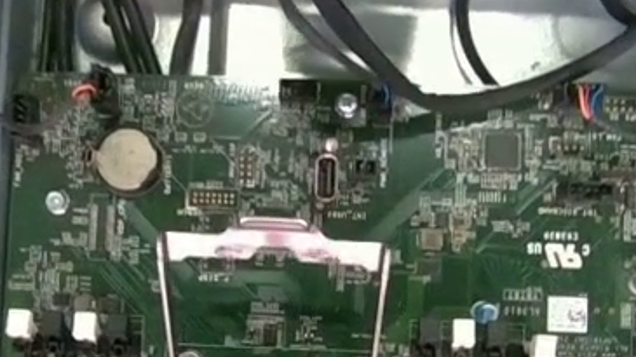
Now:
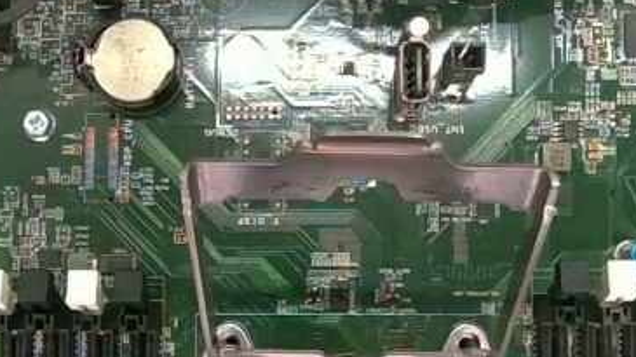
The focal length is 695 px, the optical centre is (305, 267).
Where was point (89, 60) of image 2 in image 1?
[95, 158]
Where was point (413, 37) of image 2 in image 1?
[326, 153]
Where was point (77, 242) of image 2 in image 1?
[82, 288]
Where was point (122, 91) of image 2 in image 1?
[118, 181]
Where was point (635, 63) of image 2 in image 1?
[492, 171]
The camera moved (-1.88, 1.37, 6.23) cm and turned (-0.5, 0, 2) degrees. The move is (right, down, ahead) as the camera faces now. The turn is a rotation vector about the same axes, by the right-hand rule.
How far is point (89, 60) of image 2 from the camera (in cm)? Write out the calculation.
Same point in image 1: (95, 158)
Lens distortion: small
Without the rotation = (95, 158) rotated by (0.5, 0, -2) degrees = (91, 159)
Shift in y = 159 - 60 = 99 px
Pixels from centre = 159 - 267 = -108 px
Depth = (focal length * move down - pixels from centre * move ahead) / shift = (695 * 1.37 - (-108) * 6.23) / 99 = (952.15 - (-672.84)) / 99 = 1624.99 / 99 = 16.4 cm
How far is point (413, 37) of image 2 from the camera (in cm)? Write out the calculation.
Same point in image 1: (326, 153)
Lens distortion: small
Without the rotation = (326, 153) rotated by (0.5, 0, -2) degrees = (322, 146)
Shift in y = 146 - 37 = 109 px
Pixels from centre = 146 - 267 = -121 px
Depth = (focal length * move down - pixels from centre * move ahead) / shift = (695 * 1.37 - (-121) * 6.23) / 109 = (952.15 - (-753.83)) / 109 = 1705.98 / 109 = 15.7 cm
